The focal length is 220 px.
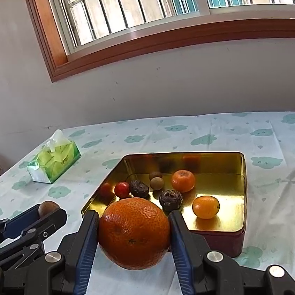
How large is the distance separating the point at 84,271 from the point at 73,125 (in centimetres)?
108.1

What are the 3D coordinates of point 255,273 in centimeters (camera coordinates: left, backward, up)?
(-4.3, -6.6, -4.8)

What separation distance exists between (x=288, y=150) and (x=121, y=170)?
360 mm

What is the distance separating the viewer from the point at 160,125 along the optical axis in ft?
2.186

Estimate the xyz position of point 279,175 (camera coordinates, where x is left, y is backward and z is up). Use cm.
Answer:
(-23.7, -32.8, -4.6)

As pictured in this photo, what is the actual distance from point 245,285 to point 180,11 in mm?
988

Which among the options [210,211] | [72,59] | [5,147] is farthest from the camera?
[5,147]

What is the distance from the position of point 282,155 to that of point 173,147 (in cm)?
25.9

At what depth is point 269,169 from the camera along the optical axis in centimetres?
36.0

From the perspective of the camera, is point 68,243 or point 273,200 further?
point 273,200

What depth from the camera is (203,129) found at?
57.5 cm

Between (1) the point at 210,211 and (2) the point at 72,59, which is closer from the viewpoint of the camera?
(1) the point at 210,211

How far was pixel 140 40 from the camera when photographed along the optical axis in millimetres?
721

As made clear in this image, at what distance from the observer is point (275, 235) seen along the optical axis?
236mm

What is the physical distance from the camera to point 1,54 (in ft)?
3.408

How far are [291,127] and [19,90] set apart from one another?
136.7 cm

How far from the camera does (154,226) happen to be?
0.322 ft

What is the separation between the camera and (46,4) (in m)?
0.830

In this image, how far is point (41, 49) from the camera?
2.944 ft

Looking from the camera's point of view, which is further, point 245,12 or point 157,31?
point 157,31

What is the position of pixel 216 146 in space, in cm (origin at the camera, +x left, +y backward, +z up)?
(-16.0, -48.1, 0.3)

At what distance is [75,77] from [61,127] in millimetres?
333

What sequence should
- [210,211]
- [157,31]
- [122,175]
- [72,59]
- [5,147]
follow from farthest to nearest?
1. [5,147]
2. [72,59]
3. [157,31]
4. [122,175]
5. [210,211]
